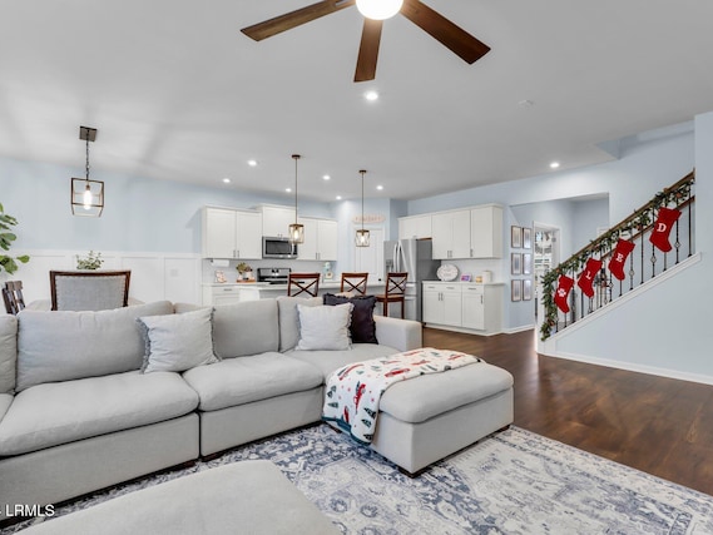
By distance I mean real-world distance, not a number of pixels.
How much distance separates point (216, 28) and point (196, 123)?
5.38ft

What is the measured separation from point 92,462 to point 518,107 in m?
4.07

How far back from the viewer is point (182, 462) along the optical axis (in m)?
2.11

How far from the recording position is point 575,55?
2655 mm

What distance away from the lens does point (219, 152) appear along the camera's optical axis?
15.5 feet

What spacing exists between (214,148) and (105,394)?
3367 mm

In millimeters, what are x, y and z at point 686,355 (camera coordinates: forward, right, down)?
(3788, 3346, 890)

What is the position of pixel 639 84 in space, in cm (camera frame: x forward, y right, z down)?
(306, 232, -150)

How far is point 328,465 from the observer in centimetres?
216

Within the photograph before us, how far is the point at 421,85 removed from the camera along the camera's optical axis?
3079mm

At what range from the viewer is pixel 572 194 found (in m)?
5.58

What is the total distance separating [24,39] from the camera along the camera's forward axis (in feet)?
7.95

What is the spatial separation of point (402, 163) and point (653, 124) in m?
2.80

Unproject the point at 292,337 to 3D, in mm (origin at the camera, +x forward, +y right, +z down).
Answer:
(3191, -548, 600)

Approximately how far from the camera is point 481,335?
6278 millimetres

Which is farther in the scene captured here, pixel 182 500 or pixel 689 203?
pixel 689 203

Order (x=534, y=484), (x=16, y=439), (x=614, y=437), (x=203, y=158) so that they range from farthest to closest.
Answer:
(x=203, y=158)
(x=614, y=437)
(x=534, y=484)
(x=16, y=439)

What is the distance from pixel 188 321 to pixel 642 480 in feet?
9.40

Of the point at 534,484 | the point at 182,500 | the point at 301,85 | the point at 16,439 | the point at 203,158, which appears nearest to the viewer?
the point at 182,500

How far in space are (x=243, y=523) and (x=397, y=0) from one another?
1.88 meters

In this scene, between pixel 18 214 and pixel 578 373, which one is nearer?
pixel 578 373

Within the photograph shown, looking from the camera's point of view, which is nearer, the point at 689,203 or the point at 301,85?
the point at 301,85

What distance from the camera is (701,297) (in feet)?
12.1
